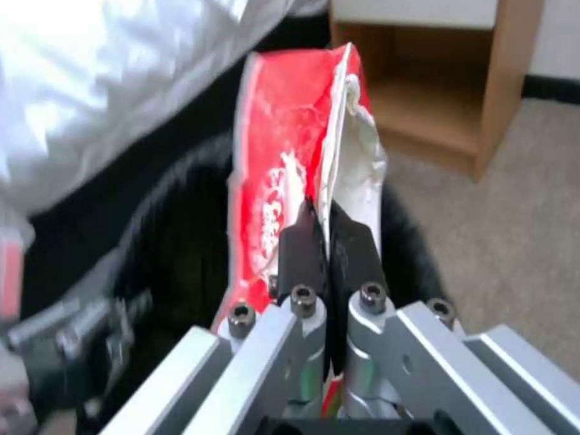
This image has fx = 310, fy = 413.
The z-distance from the camera to the spot at pixel (67, 53) is 44.6 cm.
The estimated depth of the spot at pixel (315, 191) from the camera is 13.9 cm.
Between the spot at pixel (370, 375) and the spot at pixel (173, 114), the more distant from the lens is the spot at pixel (173, 114).
The distance between the lens and the spot at pixel (198, 95) is 62.3 cm.
The spot at pixel (418, 73) has a depth from the camera of 94.9 cm.
